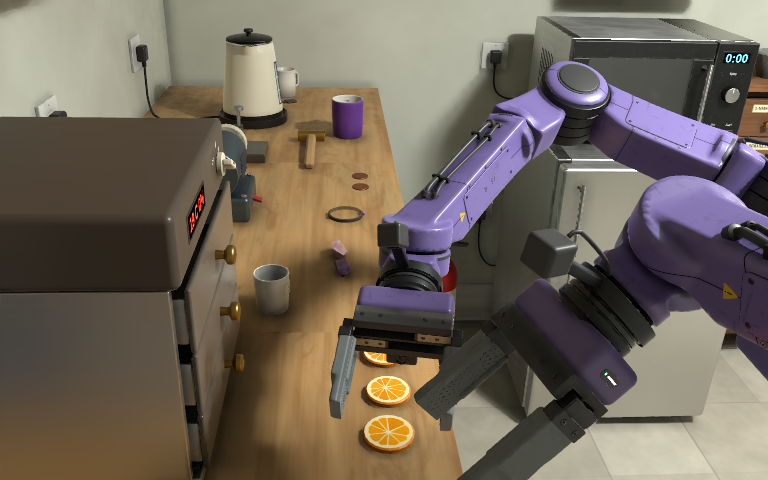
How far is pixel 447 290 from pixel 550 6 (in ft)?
3.130

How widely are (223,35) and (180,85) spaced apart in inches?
8.48

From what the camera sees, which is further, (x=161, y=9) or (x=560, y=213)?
(x=161, y=9)

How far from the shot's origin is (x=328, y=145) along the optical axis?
1743mm

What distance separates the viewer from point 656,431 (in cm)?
217.9

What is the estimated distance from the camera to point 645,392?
2.129 meters

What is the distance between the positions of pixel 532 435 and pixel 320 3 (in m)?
1.952

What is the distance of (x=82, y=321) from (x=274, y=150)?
109.6 cm

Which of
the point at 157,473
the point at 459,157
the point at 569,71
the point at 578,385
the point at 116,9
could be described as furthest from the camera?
the point at 116,9

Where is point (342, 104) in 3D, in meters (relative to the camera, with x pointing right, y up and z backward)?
(-0.102, 0.332, -1.742)

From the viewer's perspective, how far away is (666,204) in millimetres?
476

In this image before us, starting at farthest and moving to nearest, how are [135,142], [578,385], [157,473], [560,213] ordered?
1. [560,213]
2. [135,142]
3. [157,473]
4. [578,385]

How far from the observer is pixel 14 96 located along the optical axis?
3.783 feet

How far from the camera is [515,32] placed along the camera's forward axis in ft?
7.416

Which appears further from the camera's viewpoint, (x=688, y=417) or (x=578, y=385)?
(x=688, y=417)

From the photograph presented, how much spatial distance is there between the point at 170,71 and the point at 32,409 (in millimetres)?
1747

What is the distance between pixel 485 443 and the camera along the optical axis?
2.110m

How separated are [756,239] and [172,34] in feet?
6.835

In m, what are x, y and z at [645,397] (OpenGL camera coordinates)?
(0.786, -0.473, -2.138)

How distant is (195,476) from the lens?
28.95 inches

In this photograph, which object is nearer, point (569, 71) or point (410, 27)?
point (569, 71)

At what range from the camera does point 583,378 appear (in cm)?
45.5

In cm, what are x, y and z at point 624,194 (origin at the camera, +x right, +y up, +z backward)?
(62.1, 11.7, -183.7)
